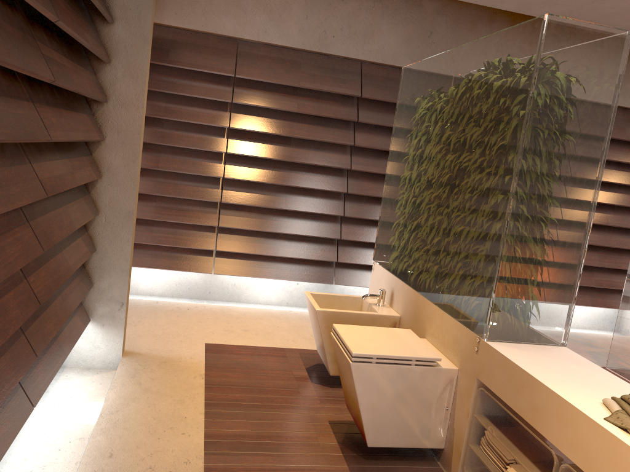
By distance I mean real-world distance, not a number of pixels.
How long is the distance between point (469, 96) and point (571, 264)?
0.84 meters

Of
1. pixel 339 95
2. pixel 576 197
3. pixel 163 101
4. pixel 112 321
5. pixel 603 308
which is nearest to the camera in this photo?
pixel 576 197

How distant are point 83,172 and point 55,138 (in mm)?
617

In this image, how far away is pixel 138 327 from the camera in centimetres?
343

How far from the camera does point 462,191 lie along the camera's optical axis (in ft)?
7.77

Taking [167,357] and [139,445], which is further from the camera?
[167,357]

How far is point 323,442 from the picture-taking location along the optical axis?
7.73 feet

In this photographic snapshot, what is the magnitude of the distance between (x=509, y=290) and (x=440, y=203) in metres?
0.65

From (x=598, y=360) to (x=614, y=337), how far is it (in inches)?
12.2

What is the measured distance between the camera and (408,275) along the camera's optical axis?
9.40 ft

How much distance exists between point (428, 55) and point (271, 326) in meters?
2.47

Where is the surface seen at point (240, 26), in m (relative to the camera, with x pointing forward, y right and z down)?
(4.07, -0.55, -1.56)

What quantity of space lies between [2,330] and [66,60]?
1.10m

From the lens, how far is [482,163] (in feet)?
7.33

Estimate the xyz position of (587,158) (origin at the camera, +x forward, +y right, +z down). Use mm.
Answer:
(2020, 1008, -286)

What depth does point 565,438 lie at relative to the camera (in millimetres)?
1592

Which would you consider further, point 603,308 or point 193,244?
point 603,308

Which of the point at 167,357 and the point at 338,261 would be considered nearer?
the point at 167,357

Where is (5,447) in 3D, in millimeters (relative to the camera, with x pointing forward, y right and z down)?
(1670, -946, 647)

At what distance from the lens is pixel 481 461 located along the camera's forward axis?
2.15 meters

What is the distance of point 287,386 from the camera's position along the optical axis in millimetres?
2862

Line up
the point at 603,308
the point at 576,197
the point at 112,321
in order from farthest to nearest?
the point at 603,308, the point at 112,321, the point at 576,197

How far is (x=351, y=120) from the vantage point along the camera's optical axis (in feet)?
14.0
